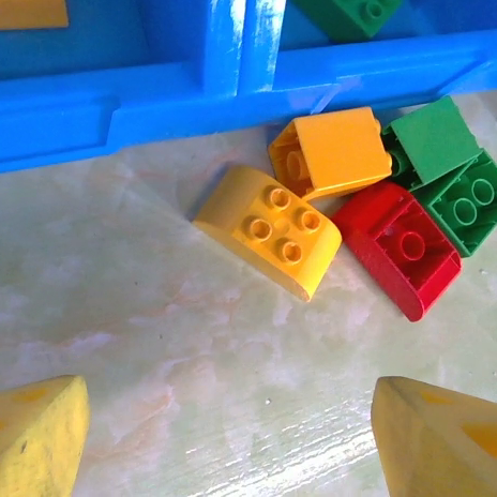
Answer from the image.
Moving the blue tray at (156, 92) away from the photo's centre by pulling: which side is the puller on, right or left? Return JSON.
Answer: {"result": "left"}
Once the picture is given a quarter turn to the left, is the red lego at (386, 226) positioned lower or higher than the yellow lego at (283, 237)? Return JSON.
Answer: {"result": "higher"}
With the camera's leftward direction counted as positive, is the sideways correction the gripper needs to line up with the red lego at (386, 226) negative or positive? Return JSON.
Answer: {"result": "negative"}
